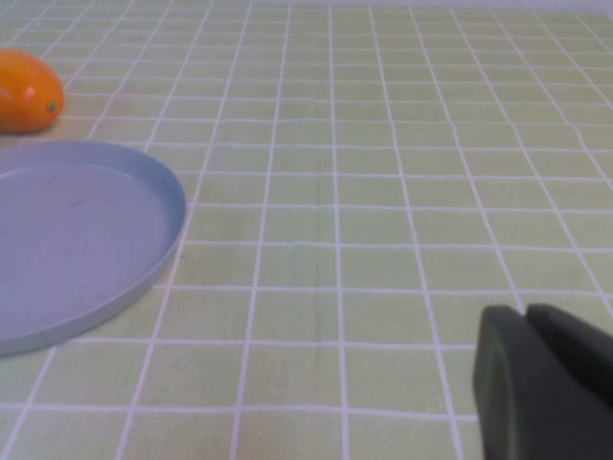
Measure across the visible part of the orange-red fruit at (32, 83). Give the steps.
Physical size ≈ 6.2 cm
Endpoints: (32, 57), (32, 131)
Apparent size = 131 − 57 = 74 px
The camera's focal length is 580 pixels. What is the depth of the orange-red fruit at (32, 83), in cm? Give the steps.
Depth = focal length × physical size ÷ apparent size = 580 × 6.2 ÷ 74 = 48.6 cm
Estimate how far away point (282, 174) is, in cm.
46.5
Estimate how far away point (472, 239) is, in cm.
40.1
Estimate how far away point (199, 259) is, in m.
0.380
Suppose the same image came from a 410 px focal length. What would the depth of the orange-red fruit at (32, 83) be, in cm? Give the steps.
Depth = focal length × physical size ÷ apparent size = 410 × 6.2 ÷ 74 = 34.4 cm
